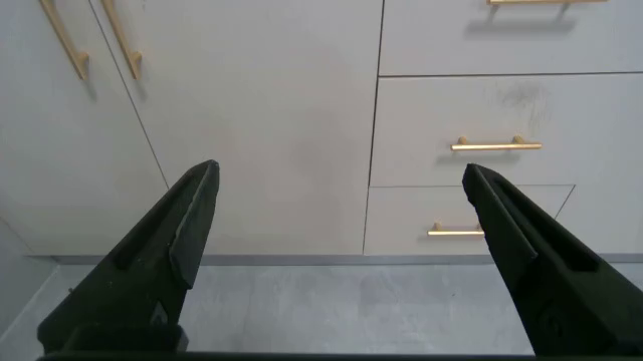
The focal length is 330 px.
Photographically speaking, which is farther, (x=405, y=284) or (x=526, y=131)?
(x=405, y=284)

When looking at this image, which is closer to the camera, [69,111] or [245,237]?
[69,111]

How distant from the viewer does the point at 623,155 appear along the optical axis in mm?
659

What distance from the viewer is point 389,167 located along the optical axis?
26.05 inches

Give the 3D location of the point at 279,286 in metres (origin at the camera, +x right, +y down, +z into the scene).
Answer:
(-0.100, 0.265, 0.806)

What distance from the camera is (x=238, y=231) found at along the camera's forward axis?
2.672ft

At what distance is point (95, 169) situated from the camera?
0.666 m

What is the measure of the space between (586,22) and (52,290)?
1232mm

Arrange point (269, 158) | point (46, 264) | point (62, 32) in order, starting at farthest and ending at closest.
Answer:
point (46, 264), point (269, 158), point (62, 32)

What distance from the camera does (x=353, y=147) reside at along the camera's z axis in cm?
62.7

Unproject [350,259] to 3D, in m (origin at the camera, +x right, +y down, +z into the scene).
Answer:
(0.077, 0.209, 0.852)

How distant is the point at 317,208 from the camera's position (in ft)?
2.456

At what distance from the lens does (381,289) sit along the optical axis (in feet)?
2.592

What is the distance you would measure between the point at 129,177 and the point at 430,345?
0.725 m

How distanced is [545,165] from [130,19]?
77.4 cm

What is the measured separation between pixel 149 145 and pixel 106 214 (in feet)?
0.842

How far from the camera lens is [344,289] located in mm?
793

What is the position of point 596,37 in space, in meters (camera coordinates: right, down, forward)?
(0.416, -0.213, 0.493)

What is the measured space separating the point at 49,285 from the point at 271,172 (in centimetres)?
67.7

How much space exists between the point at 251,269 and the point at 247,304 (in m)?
0.094

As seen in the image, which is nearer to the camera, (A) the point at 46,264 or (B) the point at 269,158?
(B) the point at 269,158

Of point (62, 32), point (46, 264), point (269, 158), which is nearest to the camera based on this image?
point (62, 32)

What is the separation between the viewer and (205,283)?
0.825m
